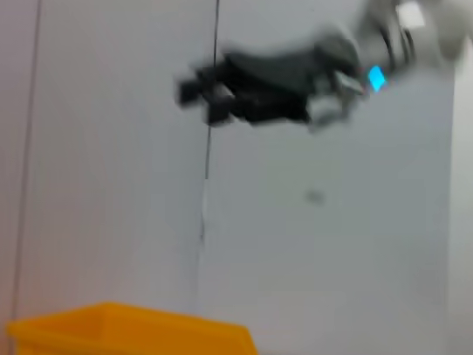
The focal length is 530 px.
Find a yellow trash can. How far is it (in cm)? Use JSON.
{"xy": [152, 333], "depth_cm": 57.3}
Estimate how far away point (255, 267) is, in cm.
89.4
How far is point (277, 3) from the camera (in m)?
0.931
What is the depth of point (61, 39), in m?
0.612
